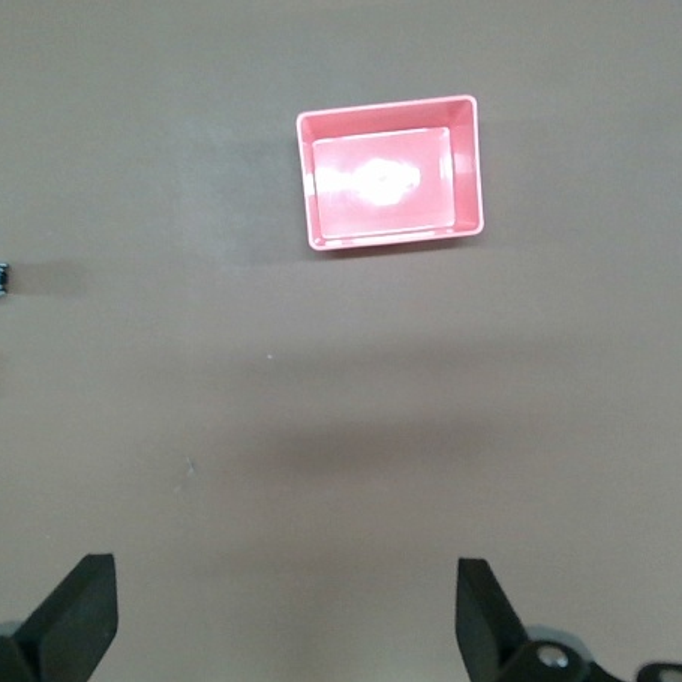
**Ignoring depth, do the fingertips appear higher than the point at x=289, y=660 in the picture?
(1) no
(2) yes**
(2) yes

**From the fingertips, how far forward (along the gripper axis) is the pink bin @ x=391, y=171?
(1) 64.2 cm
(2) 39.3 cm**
(2) 39.3 cm

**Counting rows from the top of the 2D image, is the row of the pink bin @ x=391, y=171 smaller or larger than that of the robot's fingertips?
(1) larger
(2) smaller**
(2) smaller

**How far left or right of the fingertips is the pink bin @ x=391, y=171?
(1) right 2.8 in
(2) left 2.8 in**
(1) right 2.8 in

